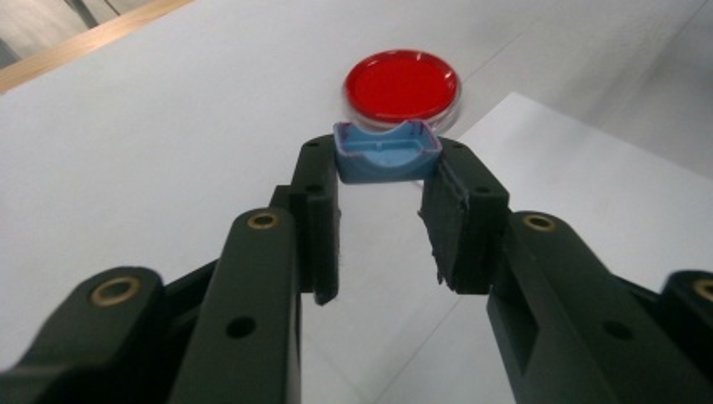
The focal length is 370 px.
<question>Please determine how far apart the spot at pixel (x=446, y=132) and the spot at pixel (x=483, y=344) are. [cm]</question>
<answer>13.1</answer>
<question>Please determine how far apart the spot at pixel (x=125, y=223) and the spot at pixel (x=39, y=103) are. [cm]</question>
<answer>17.2</answer>
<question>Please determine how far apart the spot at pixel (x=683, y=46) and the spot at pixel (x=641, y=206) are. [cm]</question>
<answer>16.3</answer>
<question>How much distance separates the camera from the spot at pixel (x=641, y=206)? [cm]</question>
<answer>18.9</answer>
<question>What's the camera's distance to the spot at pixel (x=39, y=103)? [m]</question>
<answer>0.293</answer>
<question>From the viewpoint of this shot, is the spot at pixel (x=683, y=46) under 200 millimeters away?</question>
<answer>no</answer>
